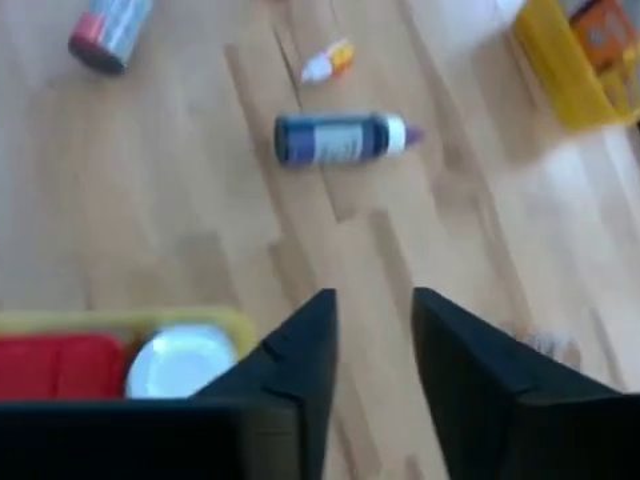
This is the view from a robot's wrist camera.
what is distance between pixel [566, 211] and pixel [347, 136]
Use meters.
0.235 meters
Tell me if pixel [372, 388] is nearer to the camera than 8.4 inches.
No
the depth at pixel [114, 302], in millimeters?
288 millimeters
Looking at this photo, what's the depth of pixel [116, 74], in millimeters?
309 millimeters
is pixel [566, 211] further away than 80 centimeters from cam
No
